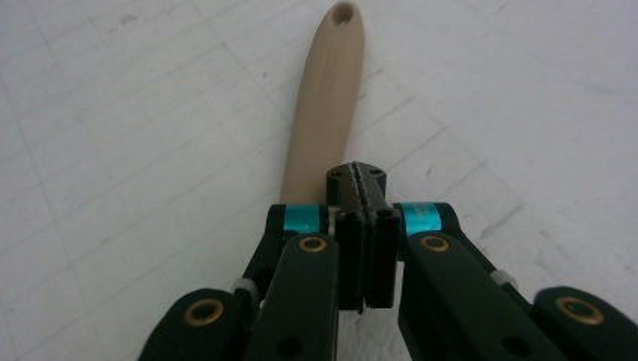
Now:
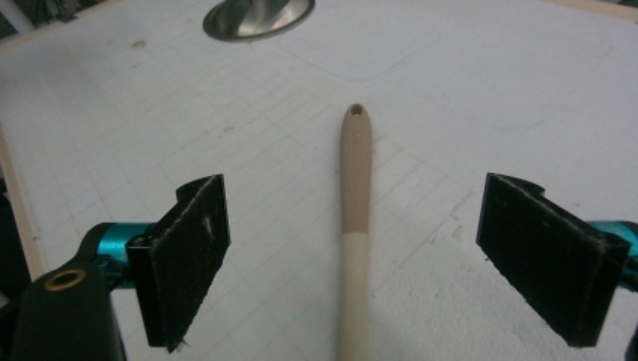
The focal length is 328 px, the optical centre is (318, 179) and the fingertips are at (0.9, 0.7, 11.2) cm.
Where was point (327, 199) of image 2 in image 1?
[264, 175]
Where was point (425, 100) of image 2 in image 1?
[468, 13]
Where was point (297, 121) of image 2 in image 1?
[244, 20]
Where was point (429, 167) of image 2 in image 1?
[455, 143]
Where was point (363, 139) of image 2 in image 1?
[345, 71]
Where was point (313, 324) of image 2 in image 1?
out of view
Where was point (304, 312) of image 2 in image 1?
out of view
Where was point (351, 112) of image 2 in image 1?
[333, 15]
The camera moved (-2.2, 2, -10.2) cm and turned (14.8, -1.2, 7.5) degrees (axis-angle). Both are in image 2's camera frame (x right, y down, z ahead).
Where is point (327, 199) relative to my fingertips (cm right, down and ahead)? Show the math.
In image 1: (264, 175)
Lens distortion: small
Without the rotation = (264, 175) rotated by (-14.8, 1.2, -7.5) degrees = (275, 268)
Shift in y = 268 - 199 = 69 px
Pixels from centre = 268 - 179 = 89 px
Depth = (focal length * move down - pixels from centre * move ahead) / shift = (328 * 2 - 89 * (-10.2)) / 69 = (656 - (-907.8)) / 69 = 1563.8 / 69 = 22.7 cm
Right of the camera = (x - centre x) * depth / focal length = (327 - 318) * 22.7 / 328 = 0.6 cm
Down from the camera = (y - centre y) * depth / focal length = (199 - 179) * 22.7 / 328 = 1.4 cm
From the fingertips = (right, down, depth) - fingertips = (0.6, 1.4, 22.7) - (0.9, 0.7, 11.2) = (-0.3, 0.7, 11.5) cm
Would closing now pinch that exact spot? no
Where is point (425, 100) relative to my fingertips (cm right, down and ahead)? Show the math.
In image 1: (468, 13)
Lens distortion: small
Without the rotation = (468, 13) rotated by (-14.8, 1.2, -7.5) degrees = (446, 92)
Shift in x = 446 - 425 = 21 px
Pixels from centre = 446 - 318 = 128 px
Depth = (focal length * move right - pixels from centre * move ahead) / shift = (328 * (-2.2) - 128 * (-10.2)) / 21 = (-721.6 - (-1305.6)) / 21 = 584 / 21 = 27.8 cm
Right of the camera: about 9.0 cm
Down from the camera: about -6.9 cm
From the fingertips = (right, down, depth) - fingertips = (9.0, -6.9, 27.8) - (0.9, 0.7, 11.2) = (8.1, -7.6, 16.6) cm
Would closing now pinch that exact spot? no
